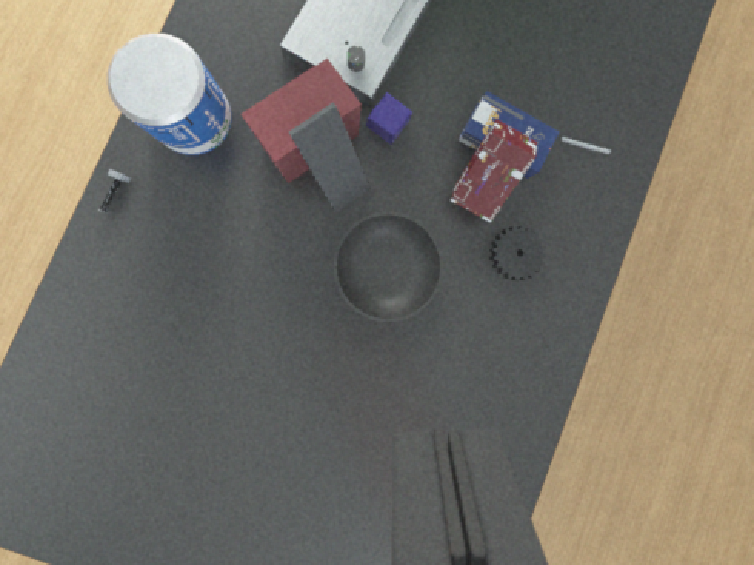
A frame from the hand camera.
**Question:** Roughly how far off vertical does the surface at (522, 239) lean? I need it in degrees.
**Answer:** 90 degrees

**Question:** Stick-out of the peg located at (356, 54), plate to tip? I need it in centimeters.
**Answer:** 2.1 cm

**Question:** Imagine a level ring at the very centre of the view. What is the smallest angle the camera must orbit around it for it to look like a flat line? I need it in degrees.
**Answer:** 87 degrees

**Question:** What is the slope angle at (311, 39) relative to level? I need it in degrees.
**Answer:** 0 degrees

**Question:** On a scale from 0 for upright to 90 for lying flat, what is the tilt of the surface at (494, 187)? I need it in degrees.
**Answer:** 51 degrees

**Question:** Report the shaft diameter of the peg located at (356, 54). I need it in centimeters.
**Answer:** 1.7 cm

